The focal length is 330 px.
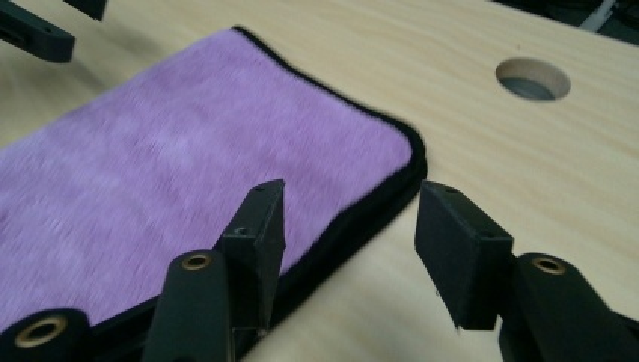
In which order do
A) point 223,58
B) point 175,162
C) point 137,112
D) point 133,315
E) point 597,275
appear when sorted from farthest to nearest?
point 223,58 → point 137,112 → point 175,162 → point 597,275 → point 133,315

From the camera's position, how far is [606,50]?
0.252m

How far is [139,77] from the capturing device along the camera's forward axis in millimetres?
227

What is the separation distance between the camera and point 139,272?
157mm

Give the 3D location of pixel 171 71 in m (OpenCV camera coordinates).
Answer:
(-0.105, -0.077, 0.231)

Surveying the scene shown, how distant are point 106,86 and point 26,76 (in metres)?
0.076

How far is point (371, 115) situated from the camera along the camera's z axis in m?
0.206

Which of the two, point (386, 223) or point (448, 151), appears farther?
point (448, 151)

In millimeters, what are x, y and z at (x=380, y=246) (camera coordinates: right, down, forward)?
(32, 34, 168)

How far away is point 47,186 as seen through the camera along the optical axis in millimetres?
184

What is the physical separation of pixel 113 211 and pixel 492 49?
28.9cm

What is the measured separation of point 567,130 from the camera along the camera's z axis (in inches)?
8.16

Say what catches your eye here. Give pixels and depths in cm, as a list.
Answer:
- towel [189,174]: 18.7 cm

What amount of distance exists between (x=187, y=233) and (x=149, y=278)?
27 millimetres

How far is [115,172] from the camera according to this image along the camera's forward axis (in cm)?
19.0

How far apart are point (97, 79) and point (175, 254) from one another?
0.188m

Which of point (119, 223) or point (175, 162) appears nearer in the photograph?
point (119, 223)

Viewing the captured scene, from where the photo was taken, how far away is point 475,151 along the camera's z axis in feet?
0.657
